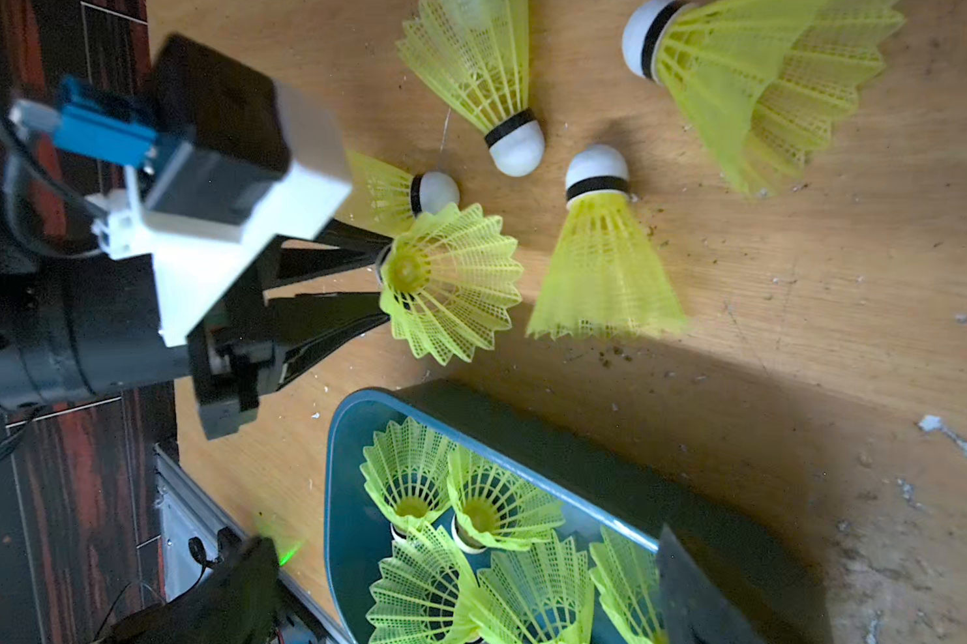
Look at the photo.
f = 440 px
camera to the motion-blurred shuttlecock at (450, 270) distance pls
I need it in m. Its depth is about 0.206 m.
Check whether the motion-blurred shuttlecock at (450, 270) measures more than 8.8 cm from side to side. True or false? false
